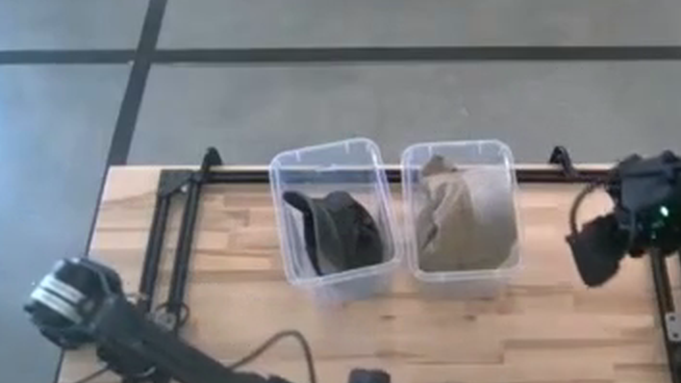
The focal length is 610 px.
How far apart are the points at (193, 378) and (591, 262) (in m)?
0.454
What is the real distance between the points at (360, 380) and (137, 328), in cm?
29.4
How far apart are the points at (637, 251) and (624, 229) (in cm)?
3.0
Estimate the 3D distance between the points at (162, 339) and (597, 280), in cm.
48.0
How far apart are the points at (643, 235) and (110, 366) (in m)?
0.758
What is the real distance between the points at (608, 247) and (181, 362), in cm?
48.7
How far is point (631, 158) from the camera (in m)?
0.699
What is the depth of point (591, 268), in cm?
68.4
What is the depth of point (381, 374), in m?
0.800
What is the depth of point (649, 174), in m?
0.610
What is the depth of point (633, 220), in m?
0.699
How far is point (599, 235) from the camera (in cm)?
68.3
